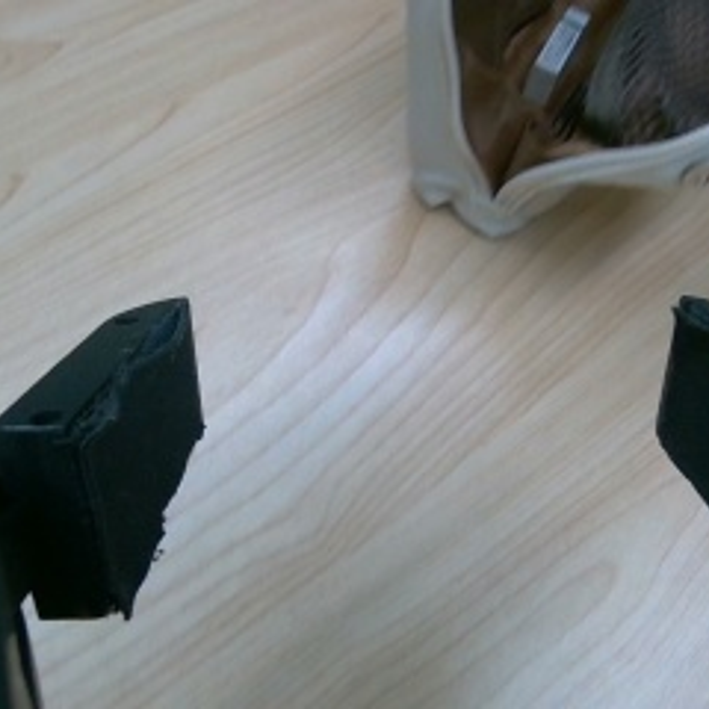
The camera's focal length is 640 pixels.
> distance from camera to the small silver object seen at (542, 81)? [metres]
0.253
